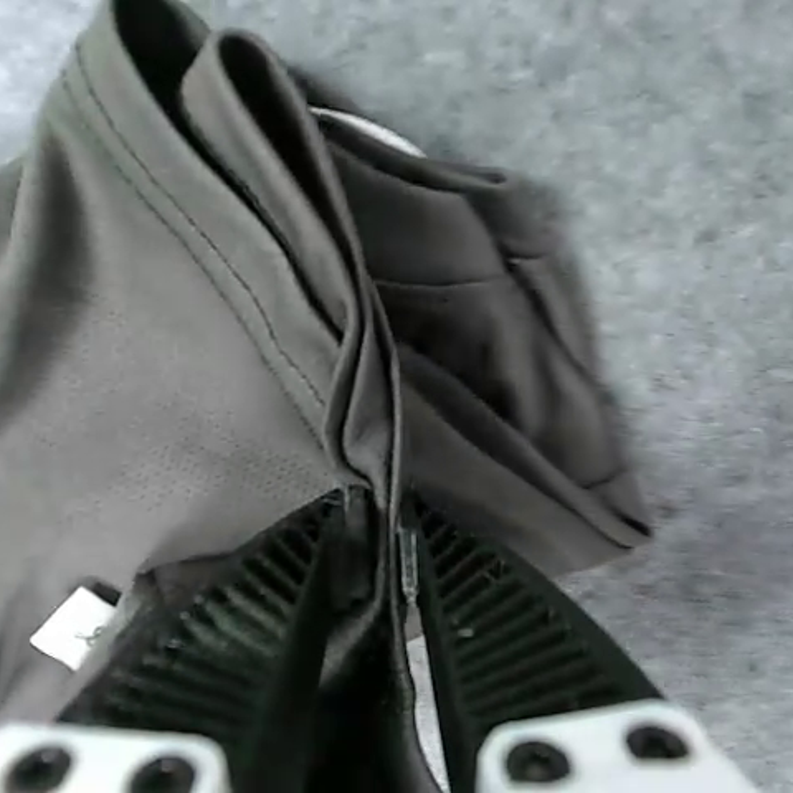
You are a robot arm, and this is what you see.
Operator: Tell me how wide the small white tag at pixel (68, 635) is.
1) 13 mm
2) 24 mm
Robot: 1
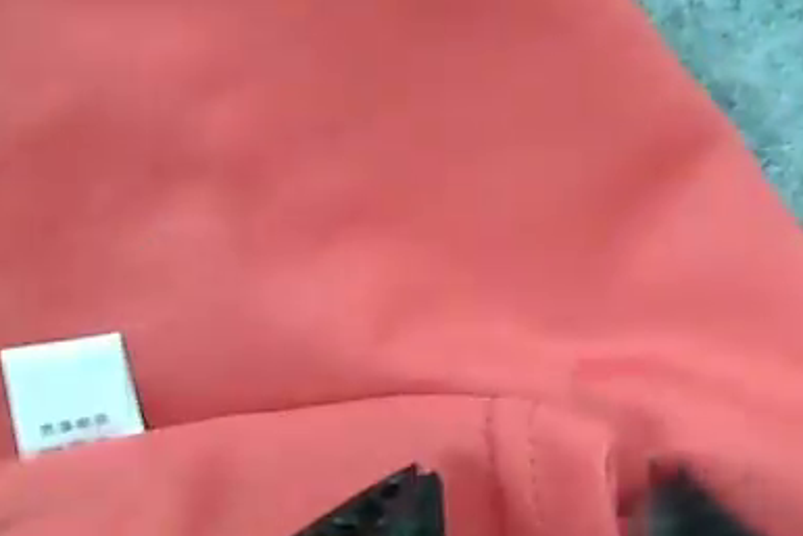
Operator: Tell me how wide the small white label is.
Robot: 20 mm
